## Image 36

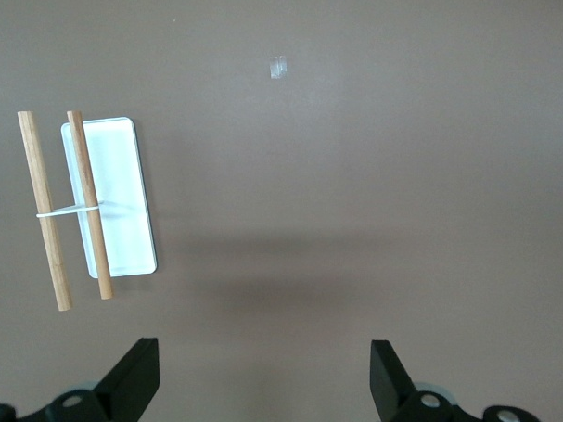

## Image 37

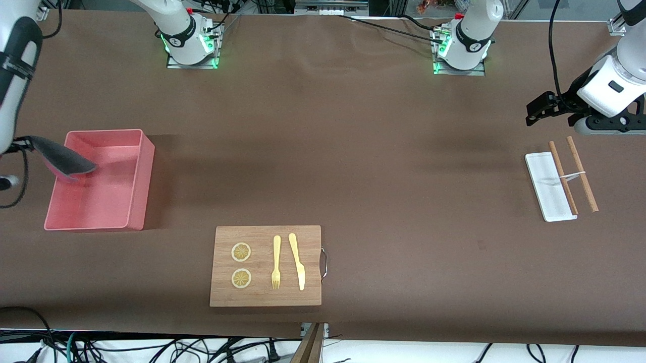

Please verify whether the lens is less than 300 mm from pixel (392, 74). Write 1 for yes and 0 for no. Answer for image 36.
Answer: 0
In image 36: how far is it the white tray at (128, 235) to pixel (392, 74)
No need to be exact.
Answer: roughly 468 mm
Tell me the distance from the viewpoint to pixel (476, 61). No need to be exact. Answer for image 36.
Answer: roughly 515 mm
